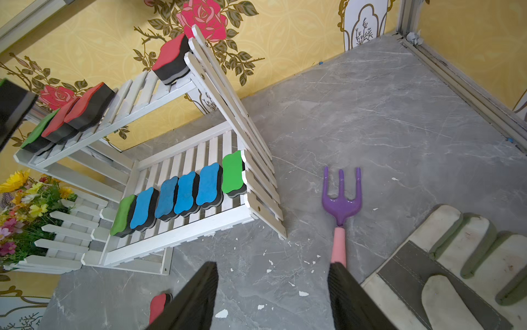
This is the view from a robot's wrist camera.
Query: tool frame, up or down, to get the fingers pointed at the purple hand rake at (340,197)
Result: Down.
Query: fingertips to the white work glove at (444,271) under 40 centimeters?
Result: Yes.
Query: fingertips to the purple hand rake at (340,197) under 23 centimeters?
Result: No.
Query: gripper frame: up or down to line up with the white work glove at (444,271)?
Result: Down.
